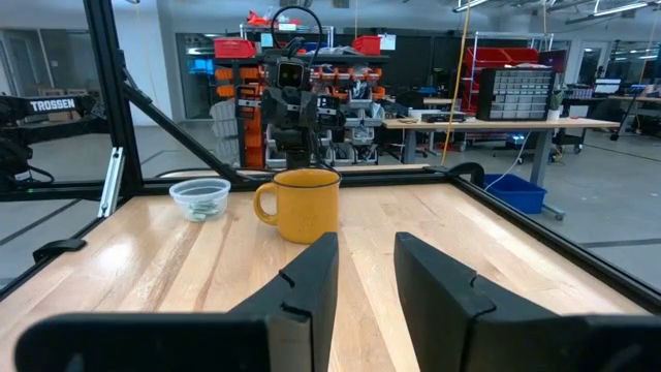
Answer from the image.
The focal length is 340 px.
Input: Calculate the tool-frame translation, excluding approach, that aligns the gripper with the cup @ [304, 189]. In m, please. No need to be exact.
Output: Left: 0.05 m and down: 0.11 m.
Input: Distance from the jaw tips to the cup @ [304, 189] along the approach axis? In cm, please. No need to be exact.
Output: 35 cm.
